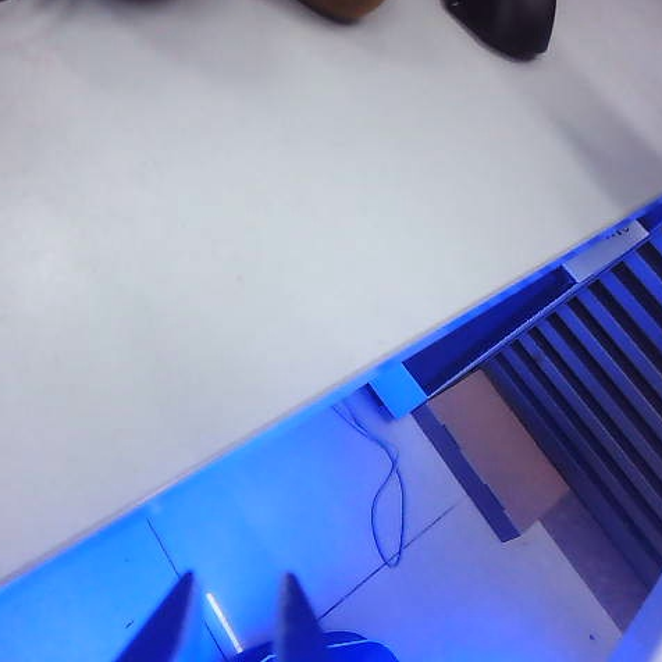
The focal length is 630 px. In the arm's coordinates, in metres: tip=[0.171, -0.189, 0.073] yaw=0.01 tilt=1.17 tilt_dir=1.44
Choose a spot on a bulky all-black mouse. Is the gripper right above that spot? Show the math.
Bulky all-black mouse: pixel (513, 22)
Spot straight below the gripper: (172, 648)
Gap right in the image ≈ 0.133 m
Gap up in the image ≈ 0.304 m
Image right, in the arm's axes = (cos(yaw), sin(yaw)) = (cos(0.01), sin(0.01)) = (1.000, 0.010)
Image up, in the arm's axes = (-sin(yaw), cos(yaw)) = (-0.010, 1.000)
Move = gap right × image right + gap up × image up = 0.133 × (1.000, 0.010) + 0.304 × (-0.010, 1.000) = (0.130, 0.305) m
Target = tip + move = (0.171, -0.189) + (0.130, 0.305) = (0.301, 0.116) m
Length of the move = √(0.130² + 0.305²) = 0.332 m
Lined up (within 0.02 m)? 0.332 ≥ 0.02, so no
